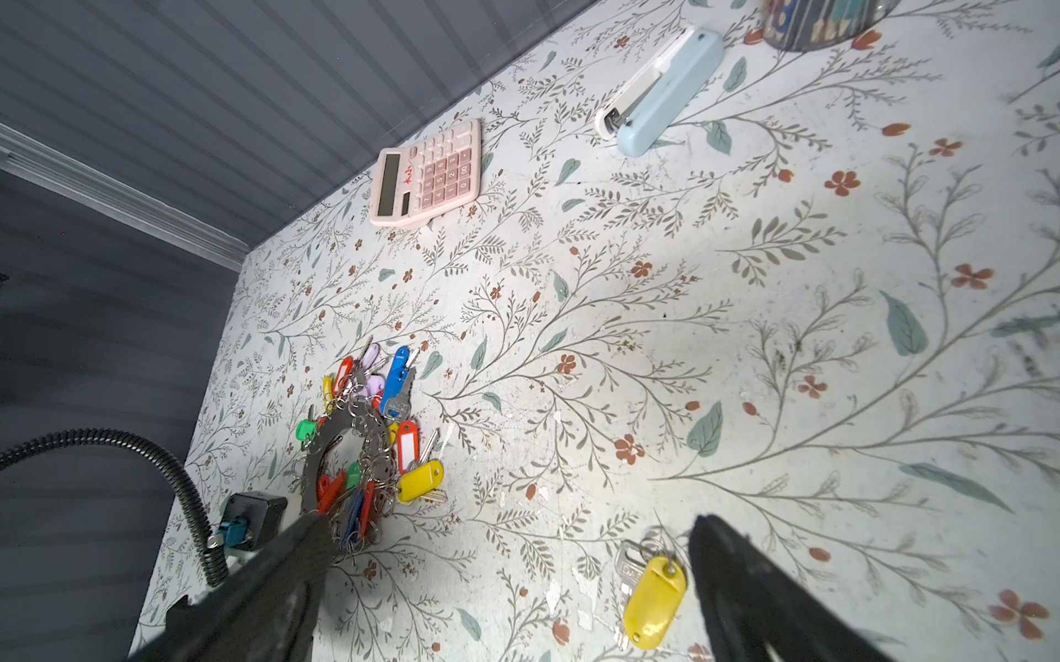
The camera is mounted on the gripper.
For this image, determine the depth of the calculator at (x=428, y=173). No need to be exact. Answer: 457 mm.
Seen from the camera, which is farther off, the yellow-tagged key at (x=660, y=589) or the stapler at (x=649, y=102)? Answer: The stapler.
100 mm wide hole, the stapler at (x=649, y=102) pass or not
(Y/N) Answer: Y.
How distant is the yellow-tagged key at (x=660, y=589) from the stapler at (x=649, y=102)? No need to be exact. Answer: 324 mm.
